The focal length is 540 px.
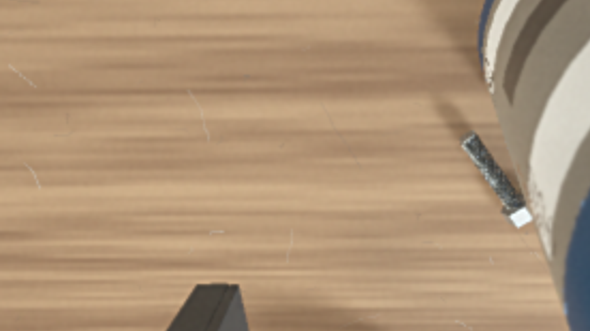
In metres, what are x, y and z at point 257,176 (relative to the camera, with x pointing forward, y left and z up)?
(0.183, 0.010, -0.004)

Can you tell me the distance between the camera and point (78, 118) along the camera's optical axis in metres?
0.187

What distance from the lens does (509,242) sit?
0.569 ft

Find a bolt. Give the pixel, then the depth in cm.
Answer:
(497, 178), 15.7 cm

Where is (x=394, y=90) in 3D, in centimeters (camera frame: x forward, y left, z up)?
(16.0, -3.1, 2.2)

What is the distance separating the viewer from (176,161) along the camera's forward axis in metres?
0.187

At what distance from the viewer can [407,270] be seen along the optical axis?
0.187m

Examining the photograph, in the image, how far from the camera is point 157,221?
0.199 m

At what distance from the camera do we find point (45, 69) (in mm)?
182

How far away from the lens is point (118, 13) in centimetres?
16.9

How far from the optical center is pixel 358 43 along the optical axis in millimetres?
157
